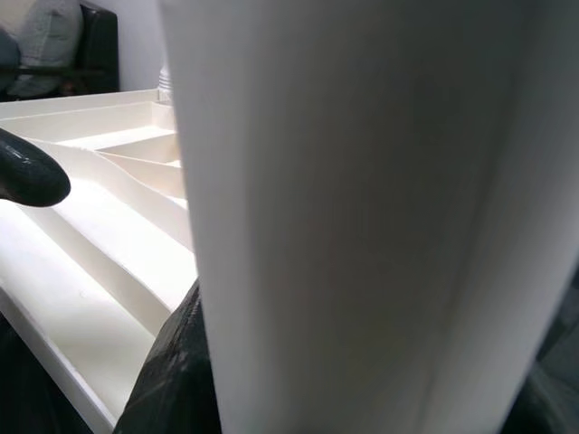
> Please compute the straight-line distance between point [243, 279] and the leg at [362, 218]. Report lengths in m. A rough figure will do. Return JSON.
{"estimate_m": 0.02}
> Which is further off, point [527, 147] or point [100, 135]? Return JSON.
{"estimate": "point [100, 135]"}
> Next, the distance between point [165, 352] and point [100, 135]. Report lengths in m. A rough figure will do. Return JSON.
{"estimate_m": 0.47}
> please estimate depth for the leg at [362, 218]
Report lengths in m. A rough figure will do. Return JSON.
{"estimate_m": 0.05}
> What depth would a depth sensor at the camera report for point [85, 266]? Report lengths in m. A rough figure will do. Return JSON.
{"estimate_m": 0.25}
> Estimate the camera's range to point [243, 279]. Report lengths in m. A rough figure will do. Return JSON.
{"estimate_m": 0.06}
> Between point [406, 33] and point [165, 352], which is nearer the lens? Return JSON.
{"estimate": "point [406, 33]"}
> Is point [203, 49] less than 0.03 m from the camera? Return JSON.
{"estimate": false}
